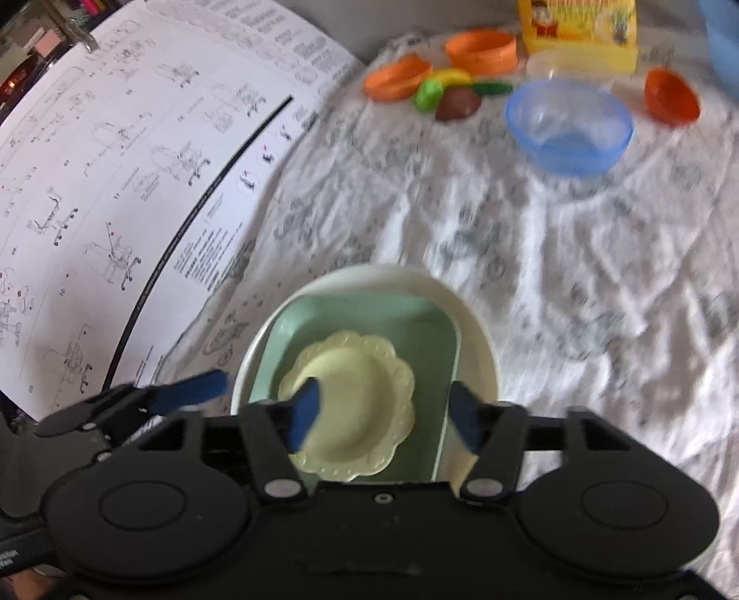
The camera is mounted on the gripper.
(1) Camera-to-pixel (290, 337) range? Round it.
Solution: Approx. 26 cm
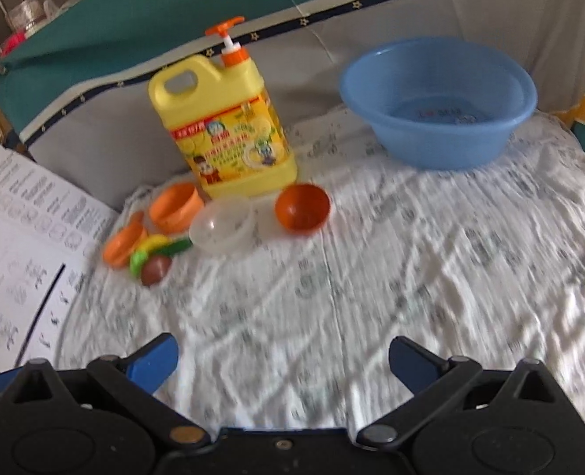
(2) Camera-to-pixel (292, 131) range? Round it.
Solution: Approx. 54 cm
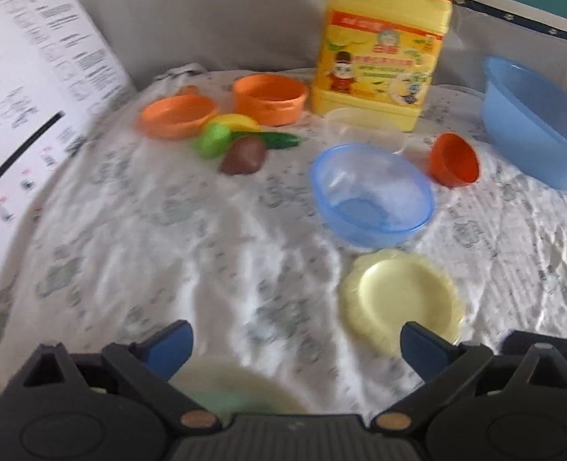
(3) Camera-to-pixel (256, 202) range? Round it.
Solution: Approx. 30 cm
